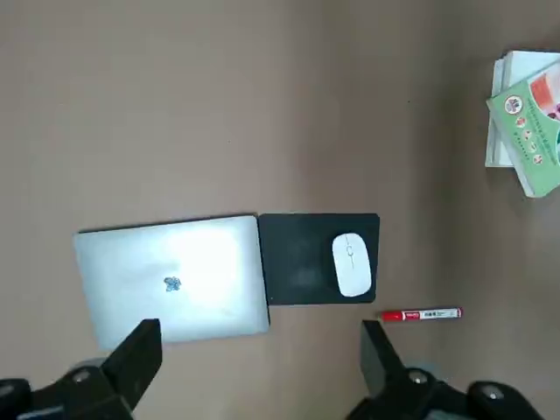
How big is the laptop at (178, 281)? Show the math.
True size ≈ 30.8 cm
Edges: (84, 292), (263, 273)
Size in the image = √((263 − 84)² + (292 − 273)²) = 180 px
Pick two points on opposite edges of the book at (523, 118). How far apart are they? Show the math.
True size ≈ 16.9 cm
Edges: (523, 80), (523, 189)
Size in the image = 189 − 80 = 109 px
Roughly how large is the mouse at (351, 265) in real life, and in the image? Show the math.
True size ≈ 11.1 cm
Edges: (346, 233), (357, 295)
Size in the image = √((357 − 346)² + (295 − 233)²) = 63 px
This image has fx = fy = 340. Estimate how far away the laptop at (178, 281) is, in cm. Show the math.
Depth = focal length × true size ÷ size in the image = 340 × 30.8 ÷ 180 = 58.2 cm
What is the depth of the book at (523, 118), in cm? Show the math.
Depth = focal length × true size ÷ size in the image = 340 × 16.9 ÷ 109 = 52.7 cm
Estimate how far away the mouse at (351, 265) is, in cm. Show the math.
Depth = focal length × true size ÷ size in the image = 340 × 11.1 ÷ 63 = 59.9 cm
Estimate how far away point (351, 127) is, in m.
0.557
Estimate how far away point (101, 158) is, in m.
0.547
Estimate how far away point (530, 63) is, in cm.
51.4
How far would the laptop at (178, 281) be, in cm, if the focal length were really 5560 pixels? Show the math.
Depth = focal length × true size ÷ size in the image = 5560 × 30.8 ÷ 180 = 951.4 cm
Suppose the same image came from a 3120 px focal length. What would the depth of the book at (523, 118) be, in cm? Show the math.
Depth = focal length × true size ÷ size in the image = 3120 × 16.9 ÷ 109 = 483.7 cm
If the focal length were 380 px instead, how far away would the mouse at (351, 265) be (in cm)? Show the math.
Depth = focal length × true size ÷ size in the image = 380 × 11.1 ÷ 63 = 67.0 cm
